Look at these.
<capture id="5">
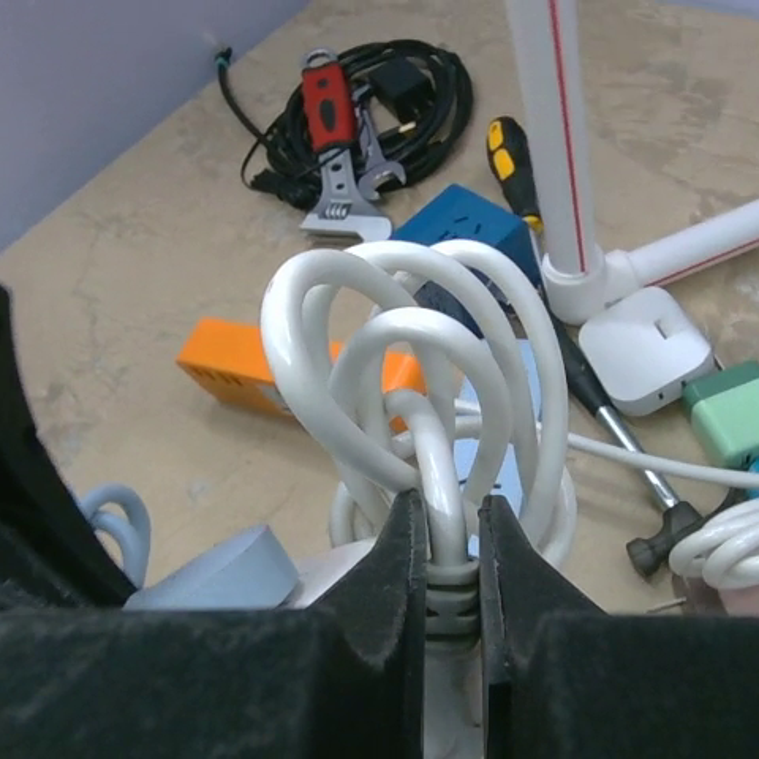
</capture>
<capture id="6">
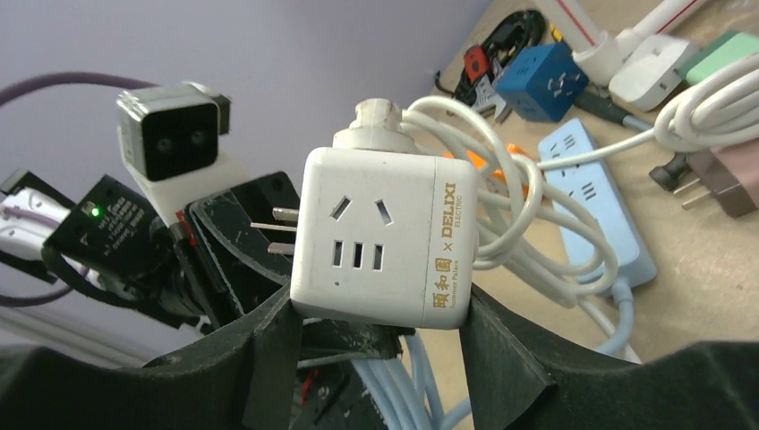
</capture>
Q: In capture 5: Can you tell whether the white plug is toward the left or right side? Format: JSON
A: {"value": "right"}
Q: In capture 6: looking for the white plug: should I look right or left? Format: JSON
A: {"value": "right"}
